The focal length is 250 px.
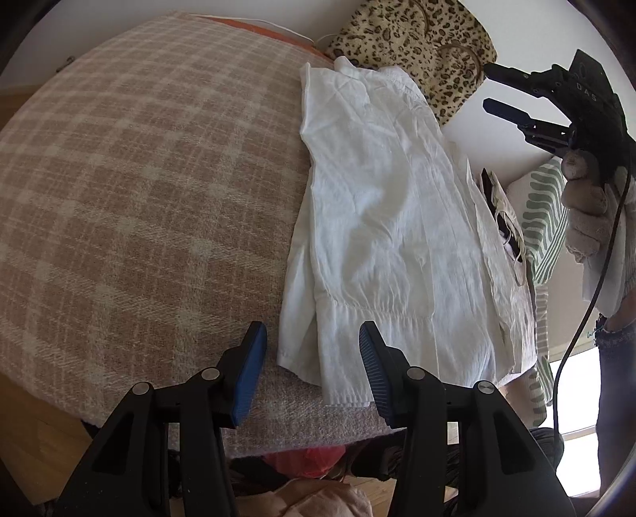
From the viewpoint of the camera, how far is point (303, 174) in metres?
0.170

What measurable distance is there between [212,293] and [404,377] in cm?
9.3

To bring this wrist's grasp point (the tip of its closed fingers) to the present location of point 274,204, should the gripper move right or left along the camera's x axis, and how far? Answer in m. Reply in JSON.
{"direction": "left", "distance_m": 0.026}

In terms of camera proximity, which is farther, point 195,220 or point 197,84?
point 197,84

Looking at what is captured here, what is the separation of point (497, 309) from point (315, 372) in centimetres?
30.9

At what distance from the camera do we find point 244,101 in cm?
16.4

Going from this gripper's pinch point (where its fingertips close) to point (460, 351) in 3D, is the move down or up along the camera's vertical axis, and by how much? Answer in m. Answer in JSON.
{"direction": "down", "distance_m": 0.050}

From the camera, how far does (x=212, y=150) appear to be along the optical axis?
134mm

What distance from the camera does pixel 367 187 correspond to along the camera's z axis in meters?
0.189

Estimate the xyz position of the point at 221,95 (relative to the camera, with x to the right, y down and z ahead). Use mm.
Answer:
(-81, -141, 154)

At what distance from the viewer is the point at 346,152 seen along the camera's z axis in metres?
0.194

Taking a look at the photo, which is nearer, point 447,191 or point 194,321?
point 194,321

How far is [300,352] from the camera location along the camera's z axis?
116mm

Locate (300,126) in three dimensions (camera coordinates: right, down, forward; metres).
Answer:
(-0.014, -0.120, 0.186)

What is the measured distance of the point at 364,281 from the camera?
0.487 ft

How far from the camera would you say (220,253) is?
0.384 feet

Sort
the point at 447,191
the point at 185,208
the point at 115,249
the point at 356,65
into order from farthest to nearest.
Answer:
the point at 356,65 > the point at 447,191 > the point at 185,208 > the point at 115,249

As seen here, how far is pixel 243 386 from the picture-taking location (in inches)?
2.73

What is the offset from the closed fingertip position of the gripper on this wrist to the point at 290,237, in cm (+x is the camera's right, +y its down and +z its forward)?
(-1.6, -5.0, 1.3)

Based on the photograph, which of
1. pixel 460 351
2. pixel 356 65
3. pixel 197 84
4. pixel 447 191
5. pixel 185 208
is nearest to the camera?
pixel 185 208

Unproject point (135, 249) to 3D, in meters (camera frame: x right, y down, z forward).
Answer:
(-0.089, -0.006, 0.093)

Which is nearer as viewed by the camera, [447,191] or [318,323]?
[318,323]

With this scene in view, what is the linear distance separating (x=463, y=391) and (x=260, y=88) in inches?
10.61

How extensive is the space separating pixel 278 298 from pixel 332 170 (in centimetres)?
10.9

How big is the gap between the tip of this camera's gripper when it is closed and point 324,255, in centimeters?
4.1

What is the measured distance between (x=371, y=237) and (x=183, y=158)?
13.9cm

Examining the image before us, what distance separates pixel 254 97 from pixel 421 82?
19.70 inches
